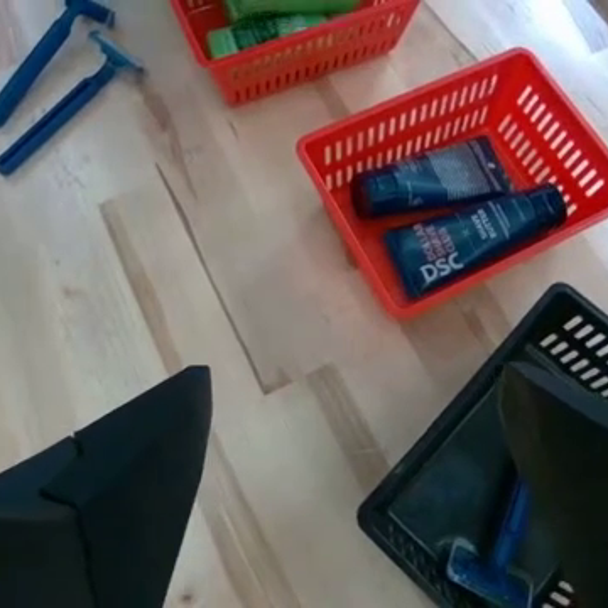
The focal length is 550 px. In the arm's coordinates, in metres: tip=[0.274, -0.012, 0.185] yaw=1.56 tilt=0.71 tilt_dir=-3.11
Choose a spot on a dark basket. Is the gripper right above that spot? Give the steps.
Dark basket: at (448, 490)
Where the gripper would land: (350, 463)
Offset right in the image ≈ 0.051 m
Offset up in the image ≈ -0.013 m
Image right, in the arm's axes = (cos(yaw), sin(yaw)) = (cos(1.56), sin(1.56)) = (0.011, 1.000)
Image up, in the arm's axes = (-sin(yaw), cos(yaw)) = (-1.000, 0.011)
Move = offset right × image right + offset up × image up = 0.051 × (0.011, 1.000) + (-0.013) × (-1.000, 0.011) = (0.014, 0.051) m
Target = tip + move = (0.274, -0.012) + (0.014, 0.051) = (0.288, 0.039) m
Distance to move = √(0.014² + 0.051²) = 0.053 m
Lined up (within 0.02 m)? 0.053 ≥ 0.02, so no
